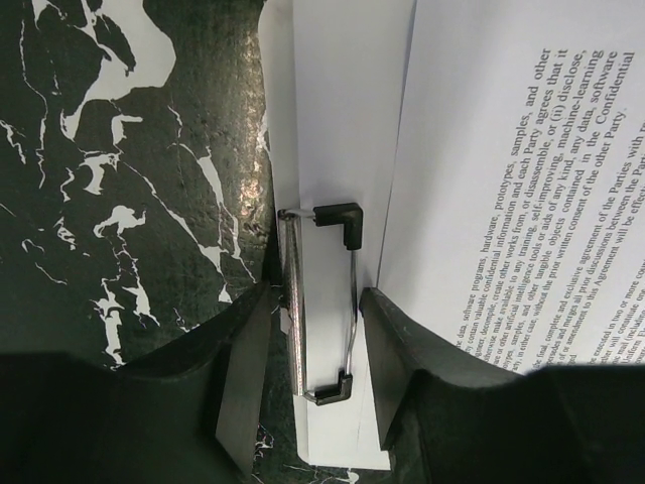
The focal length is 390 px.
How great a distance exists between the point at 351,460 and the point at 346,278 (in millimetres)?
121

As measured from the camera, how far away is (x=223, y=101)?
118mm

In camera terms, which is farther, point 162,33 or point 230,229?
point 230,229

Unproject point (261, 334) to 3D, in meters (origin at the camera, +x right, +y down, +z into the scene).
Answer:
(-0.019, 0.026, 0.117)

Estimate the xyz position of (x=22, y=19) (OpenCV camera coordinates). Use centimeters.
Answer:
(-8.5, -6.4, 11.0)

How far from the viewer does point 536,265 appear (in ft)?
0.452

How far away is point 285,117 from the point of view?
117 mm

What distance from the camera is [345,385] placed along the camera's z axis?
17.0 cm

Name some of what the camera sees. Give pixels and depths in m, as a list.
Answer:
- board (333,151): 0.120 m

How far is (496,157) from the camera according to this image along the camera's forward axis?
0.388 ft

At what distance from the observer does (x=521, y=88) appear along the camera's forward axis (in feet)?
0.353

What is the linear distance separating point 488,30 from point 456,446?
0.098 metres

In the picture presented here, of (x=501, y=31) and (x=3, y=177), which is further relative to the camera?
(x=3, y=177)

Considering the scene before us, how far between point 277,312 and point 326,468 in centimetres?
11.7

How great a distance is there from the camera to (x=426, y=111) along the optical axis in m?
0.112

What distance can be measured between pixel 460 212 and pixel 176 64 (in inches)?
3.86

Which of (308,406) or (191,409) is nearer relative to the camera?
(191,409)

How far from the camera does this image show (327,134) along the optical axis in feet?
0.387
